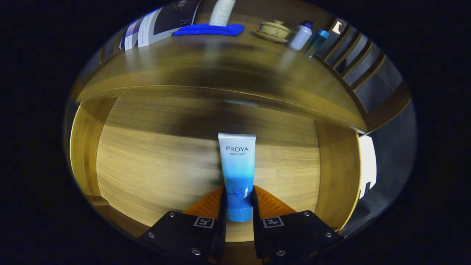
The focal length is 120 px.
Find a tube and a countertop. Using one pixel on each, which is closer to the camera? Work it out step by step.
Tube: pixel (237, 173), depth ≈ 11.9 cm
Countertop: pixel (220, 70), depth ≈ 9.2 cm
Depths: 9.2 < 11.9
Answer: countertop
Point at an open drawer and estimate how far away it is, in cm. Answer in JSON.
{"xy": [147, 162], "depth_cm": 15.3}
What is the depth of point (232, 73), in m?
0.093
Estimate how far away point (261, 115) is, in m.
0.227
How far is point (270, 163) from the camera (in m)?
0.198
